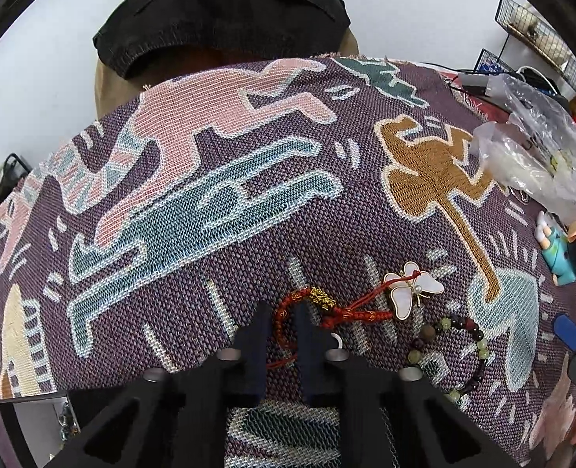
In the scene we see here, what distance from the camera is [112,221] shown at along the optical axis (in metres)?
0.15

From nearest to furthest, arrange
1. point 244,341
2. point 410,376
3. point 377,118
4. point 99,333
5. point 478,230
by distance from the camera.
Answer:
point 410,376 → point 244,341 → point 99,333 → point 478,230 → point 377,118

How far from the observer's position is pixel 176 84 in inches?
7.34

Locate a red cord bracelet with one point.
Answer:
(351, 313)

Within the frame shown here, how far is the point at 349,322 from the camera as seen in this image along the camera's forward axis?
0.12 metres

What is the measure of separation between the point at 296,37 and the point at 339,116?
0.24 metres

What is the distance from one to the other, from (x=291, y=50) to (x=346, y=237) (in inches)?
14.03

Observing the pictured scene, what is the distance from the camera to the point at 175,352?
111 mm

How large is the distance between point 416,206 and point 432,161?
0.206ft

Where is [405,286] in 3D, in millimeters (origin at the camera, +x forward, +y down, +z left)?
(128, 30, -69)

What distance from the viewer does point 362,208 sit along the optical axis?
15.7cm

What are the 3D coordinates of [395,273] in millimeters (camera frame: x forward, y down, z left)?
(136, 24, -66)

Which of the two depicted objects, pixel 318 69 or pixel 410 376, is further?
pixel 318 69

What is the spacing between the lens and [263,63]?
0.21 meters

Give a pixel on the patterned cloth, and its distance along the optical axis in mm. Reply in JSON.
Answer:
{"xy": [239, 216], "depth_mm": 151}

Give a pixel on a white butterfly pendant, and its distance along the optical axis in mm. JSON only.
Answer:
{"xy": [412, 291], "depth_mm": 126}

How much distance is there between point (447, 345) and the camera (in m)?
0.12

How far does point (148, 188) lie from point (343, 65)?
252 mm

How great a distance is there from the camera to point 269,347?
11.6cm

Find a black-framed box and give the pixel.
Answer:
(35, 423)

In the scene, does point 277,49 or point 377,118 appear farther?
point 277,49

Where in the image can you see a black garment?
(223, 15)
